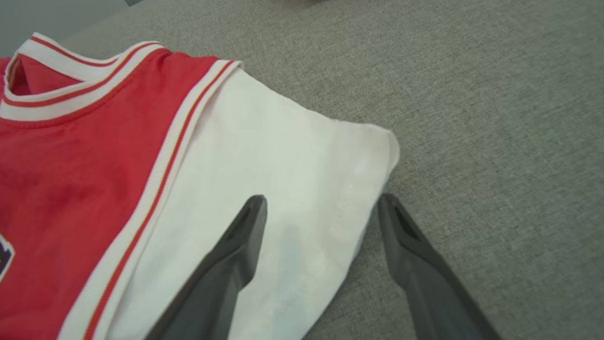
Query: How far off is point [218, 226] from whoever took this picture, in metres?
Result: 0.126
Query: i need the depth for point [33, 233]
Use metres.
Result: 0.143
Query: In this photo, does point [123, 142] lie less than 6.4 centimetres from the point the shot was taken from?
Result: no
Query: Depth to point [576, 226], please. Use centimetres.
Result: 8.9
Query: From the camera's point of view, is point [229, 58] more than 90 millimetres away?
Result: yes
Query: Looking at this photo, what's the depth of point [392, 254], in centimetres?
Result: 8.6
